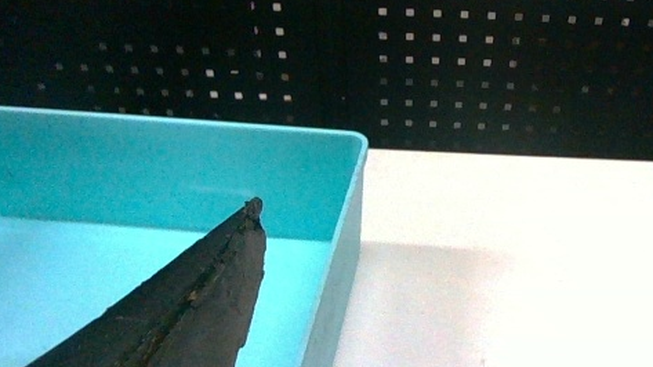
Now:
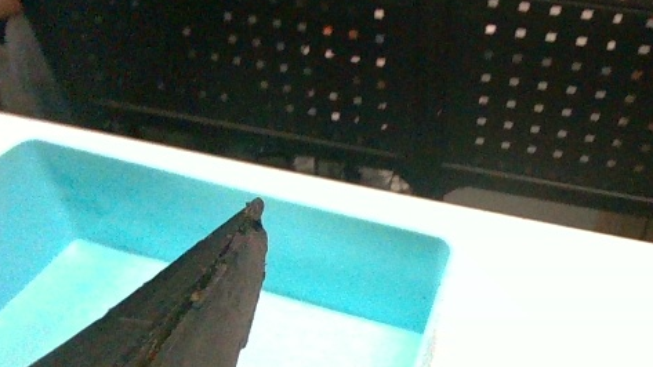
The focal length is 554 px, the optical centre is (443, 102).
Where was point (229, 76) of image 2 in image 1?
[126, 84]
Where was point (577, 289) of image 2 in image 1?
[479, 196]
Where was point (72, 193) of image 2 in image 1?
out of view
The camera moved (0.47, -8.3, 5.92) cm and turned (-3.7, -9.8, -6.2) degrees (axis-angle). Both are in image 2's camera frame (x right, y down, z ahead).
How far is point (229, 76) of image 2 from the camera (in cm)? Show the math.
Same point in image 1: (126, 84)
Lens distortion: small
Without the rotation = (126, 84) rotated by (3.7, 9.8, 6.2) degrees = (245, 24)
Disparity in y = 24 - 76 = -52 px
Pixels from centre = 24 - 102 = -78 px
Depth = (focal length * move down - pixels from centre * move ahead) / disparity = (554 * (-8.3) - (-78) * 5.92) / (-52) = (-4598.2 - (-461.76)) / (-52) = -4136.44 / (-52) = 79.5 cm
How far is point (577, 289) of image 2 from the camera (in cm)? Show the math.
Same point in image 1: (479, 196)
Lens distortion: small
Without the rotation = (479, 196) rotated by (3.7, 9.8, 6.2) degrees = (567, 170)
Disparity in y = 170 - 289 = -119 px
Pixels from centre = 170 - 102 = 68 px
Depth = (focal length * move down - pixels from centre * move ahead) / disparity = (554 * (-8.3) - 68 * 5.92) / (-119) = (-4598.2 - 402.56) / (-119) = -5000.76 / (-119) = 42.0 cm
